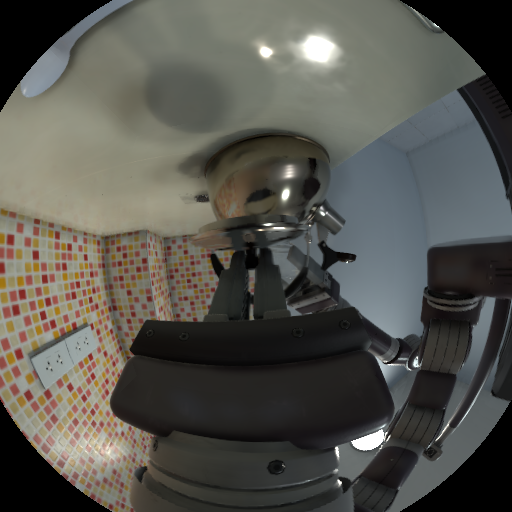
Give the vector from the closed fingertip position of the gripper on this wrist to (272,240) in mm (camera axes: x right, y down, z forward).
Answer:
(12, -16, -39)

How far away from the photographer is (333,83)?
8.2cm

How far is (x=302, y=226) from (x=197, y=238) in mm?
66

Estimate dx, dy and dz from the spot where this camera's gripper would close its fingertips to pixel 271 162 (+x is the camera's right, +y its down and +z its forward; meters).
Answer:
(0.017, -0.100, 0.007)

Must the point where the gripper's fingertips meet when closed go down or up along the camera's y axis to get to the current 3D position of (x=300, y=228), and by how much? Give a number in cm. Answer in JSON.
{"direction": "up", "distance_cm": 2.4}

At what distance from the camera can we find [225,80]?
0.082 metres

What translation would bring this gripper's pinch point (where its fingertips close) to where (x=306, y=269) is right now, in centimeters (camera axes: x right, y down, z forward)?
(7.2, 1.2, 8.6)

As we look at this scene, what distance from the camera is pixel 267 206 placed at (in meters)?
0.181

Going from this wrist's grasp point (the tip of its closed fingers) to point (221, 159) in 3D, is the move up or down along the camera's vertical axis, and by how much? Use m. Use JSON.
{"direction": "up", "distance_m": 0.116}

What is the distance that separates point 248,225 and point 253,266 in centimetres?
4.8

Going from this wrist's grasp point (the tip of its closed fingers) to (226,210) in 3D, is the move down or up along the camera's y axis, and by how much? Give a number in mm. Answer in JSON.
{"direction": "up", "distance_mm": 59}

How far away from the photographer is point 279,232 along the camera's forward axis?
10.4 centimetres

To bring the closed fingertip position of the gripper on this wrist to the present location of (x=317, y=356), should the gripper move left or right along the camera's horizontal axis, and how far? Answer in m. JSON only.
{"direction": "right", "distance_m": 0.021}

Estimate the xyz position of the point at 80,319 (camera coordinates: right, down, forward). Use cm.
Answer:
(-46.6, 16.9, 28.1)

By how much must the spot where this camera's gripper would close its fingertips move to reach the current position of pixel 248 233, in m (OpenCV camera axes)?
(-0.003, -0.019, -0.056)

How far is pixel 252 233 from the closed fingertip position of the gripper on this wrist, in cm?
5.8

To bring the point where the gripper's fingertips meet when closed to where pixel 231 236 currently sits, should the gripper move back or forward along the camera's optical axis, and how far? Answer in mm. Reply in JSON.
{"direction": "back", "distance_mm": 54}

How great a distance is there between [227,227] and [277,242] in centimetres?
4.3

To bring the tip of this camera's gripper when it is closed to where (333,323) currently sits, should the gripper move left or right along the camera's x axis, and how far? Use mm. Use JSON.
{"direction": "right", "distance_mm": 30}

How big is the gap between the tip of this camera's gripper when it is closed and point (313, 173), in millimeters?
119
